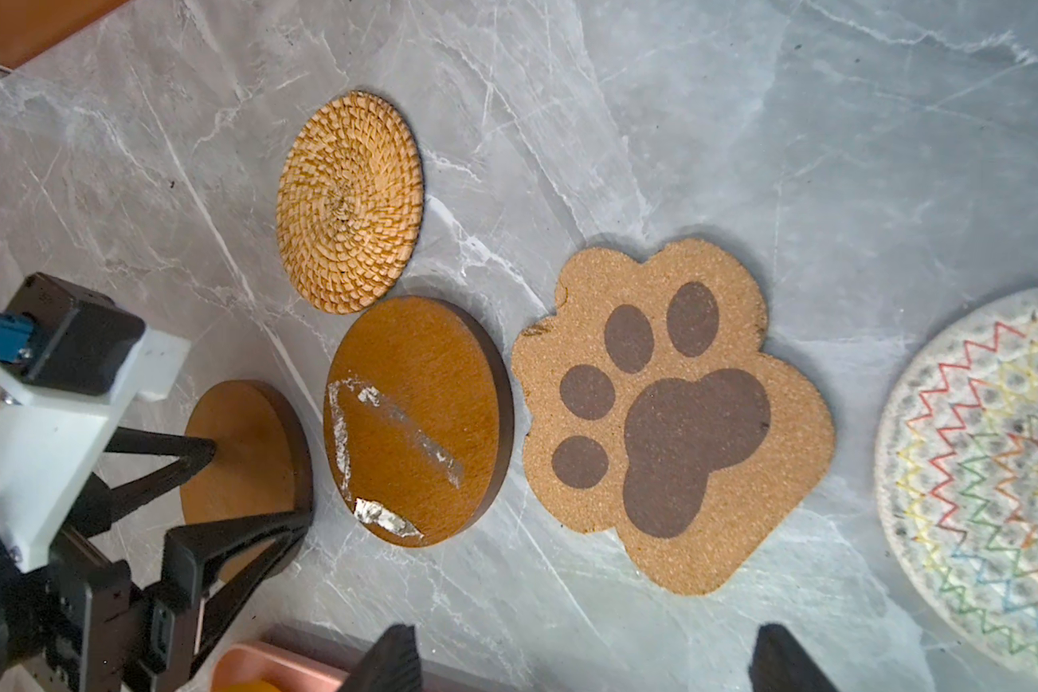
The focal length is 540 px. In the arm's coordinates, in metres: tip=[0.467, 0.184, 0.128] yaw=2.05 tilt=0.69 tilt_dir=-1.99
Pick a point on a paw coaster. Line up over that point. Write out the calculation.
Paw coaster: pixel (679, 446)
Spot straight below the gripper: (727, 513)
Offset right in the picture ≈ -0.017 m
Offset up in the picture ≈ 0.021 m
Picture right, in the arm's axes = (cos(yaw), sin(yaw)) = (cos(2.05), sin(2.05)) = (-0.461, 0.887)
Picture up, in the arm's axes = (-sin(yaw), cos(yaw)) = (-0.887, -0.461)
Move = offset right × picture right + offset up × picture up = -0.017 × (-0.461, 0.887) + 0.021 × (-0.887, -0.461) = (-0.011, -0.025) m
Target = tip + move = (0.467, 0.184) + (-0.011, -0.025) = (0.456, 0.159) m
Length of the move = √((-0.011)² + (-0.025)²) = 0.027 m
Lined up to begin with (within 0.02 m)? 0.027 ≥ 0.02, so no
